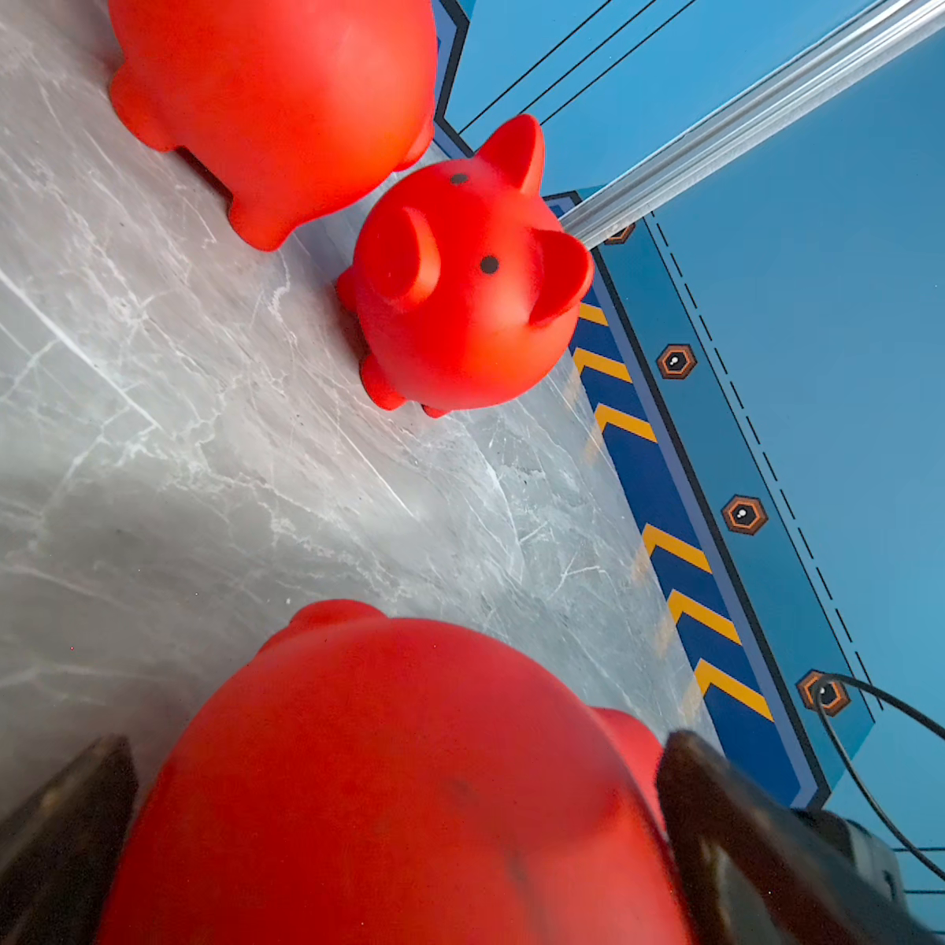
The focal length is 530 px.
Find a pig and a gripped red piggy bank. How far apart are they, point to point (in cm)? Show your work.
Pig: pixel (465, 280), depth ≈ 20.3 cm
Gripped red piggy bank: pixel (292, 90), depth ≈ 16.7 cm
Difference across the image ≈ 7.4 cm
Depth difference = 20.3 − 16.7 = 3.6 cm
Straight-line distance = √(difference across the image² + depth difference²) = √(7.4² + 3.6²) = 8.2 cm
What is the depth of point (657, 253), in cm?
71.0
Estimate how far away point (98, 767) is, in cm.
8.3
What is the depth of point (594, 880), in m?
0.067
